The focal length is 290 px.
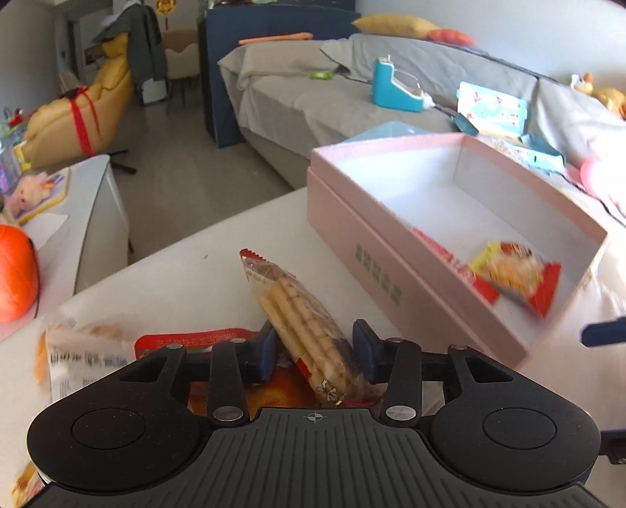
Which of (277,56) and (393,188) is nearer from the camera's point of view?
(393,188)

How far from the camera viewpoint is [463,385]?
0.07 metres

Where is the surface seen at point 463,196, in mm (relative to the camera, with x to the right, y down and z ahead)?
(169, -70, 297)

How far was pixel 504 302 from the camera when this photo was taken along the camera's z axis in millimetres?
185

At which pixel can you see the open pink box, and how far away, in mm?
(391,274), 162 mm

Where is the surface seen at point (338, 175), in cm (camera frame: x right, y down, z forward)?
(1.6, -5.5, 18.8)

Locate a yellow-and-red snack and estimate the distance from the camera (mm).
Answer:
(513, 274), 186 mm

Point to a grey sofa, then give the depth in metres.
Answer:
(313, 98), 0.915 metres

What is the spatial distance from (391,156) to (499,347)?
20.1 centimetres

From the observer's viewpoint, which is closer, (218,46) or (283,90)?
(283,90)

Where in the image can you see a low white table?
[98, 188]

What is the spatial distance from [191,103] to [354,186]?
10.494 ft

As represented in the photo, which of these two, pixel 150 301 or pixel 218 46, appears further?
pixel 218 46

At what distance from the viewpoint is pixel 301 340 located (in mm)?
116

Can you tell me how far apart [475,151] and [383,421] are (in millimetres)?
313

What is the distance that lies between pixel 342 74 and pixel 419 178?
1.39m

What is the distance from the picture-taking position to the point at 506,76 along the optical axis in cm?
72.1

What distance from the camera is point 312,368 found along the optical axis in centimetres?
10.9

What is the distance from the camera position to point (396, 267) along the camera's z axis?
15.6 centimetres

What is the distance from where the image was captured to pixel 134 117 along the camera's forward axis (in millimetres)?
2489

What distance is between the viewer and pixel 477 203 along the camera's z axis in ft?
0.95
